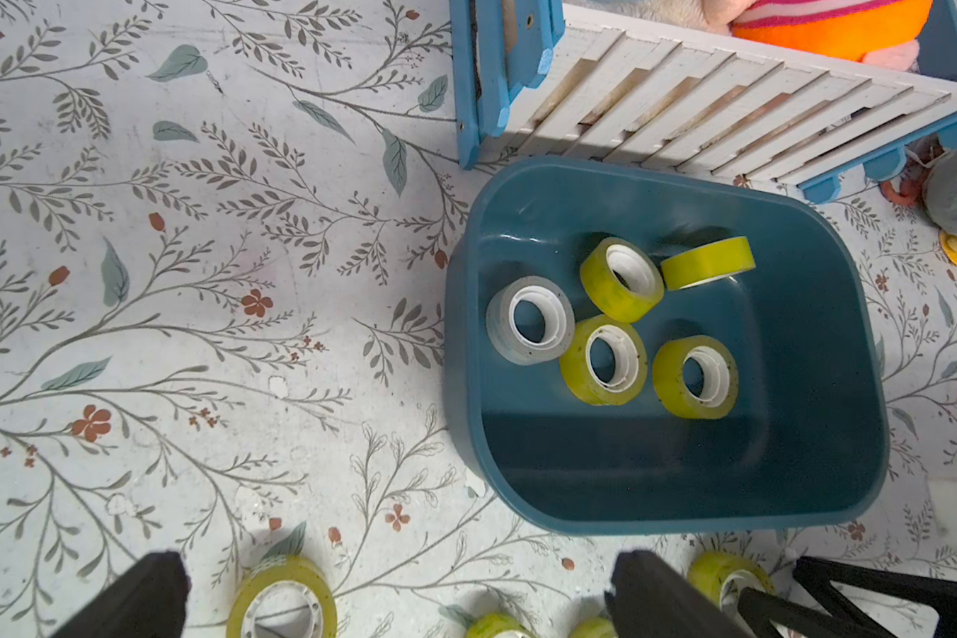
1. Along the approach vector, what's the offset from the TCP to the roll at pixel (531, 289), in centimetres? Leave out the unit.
18.9
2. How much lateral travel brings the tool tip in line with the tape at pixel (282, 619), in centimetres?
6.1 to the left
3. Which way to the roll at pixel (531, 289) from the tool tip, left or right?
right
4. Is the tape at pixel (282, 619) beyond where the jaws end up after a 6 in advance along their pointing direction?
No.
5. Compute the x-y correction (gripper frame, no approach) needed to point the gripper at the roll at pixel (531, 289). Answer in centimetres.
7.0 to the right; 2.8 down
